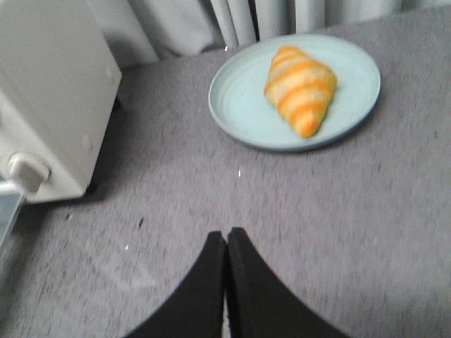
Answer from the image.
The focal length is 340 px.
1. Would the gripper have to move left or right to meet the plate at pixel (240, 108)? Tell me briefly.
Going by the photo, right.
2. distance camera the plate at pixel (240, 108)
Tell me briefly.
17.1in from the camera.
